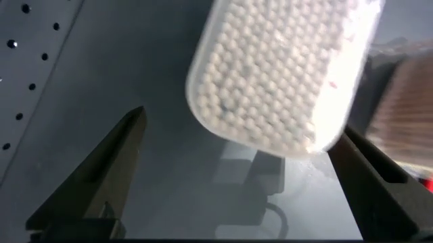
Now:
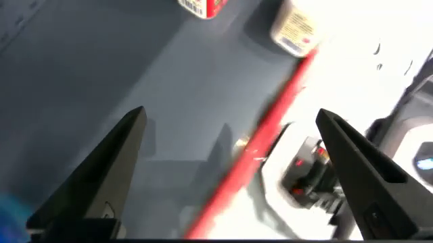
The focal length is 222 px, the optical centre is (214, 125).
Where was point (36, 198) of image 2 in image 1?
out of view
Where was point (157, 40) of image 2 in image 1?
[186, 189]
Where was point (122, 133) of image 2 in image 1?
on the gripper
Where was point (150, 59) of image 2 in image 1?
[183, 223]
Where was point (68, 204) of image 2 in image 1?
on the gripper
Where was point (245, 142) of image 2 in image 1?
out of view
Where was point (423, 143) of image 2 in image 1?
out of view
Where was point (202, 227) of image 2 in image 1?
out of view
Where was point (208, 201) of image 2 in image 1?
out of view
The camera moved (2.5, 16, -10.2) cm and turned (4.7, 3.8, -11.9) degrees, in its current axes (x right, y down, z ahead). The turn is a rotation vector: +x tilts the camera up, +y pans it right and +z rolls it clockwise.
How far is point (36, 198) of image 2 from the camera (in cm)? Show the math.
Same point in image 1: out of view, so can't triangulate
Depth ≈ 24.2 cm
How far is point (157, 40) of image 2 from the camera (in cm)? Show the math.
Same point in image 1: (186, 189)
Lens distortion: small
Corrected for the turn = (186, 189) rotated by (-4.7, -3.8, 11.9) degrees = (155, 201)
Disparity in y = 201 − 40 = 161 px
Pixels from centre = 201 − 125 = 76 px
Depth = (focal length × move down − pixels from centre × move ahead) ÷ disparity = (222 × 16 − 76 × (-10.2)) ÷ 161 = (3552 − (-775.2)) ÷ 161 = 4327.2 ÷ 161 = 26.9 cm
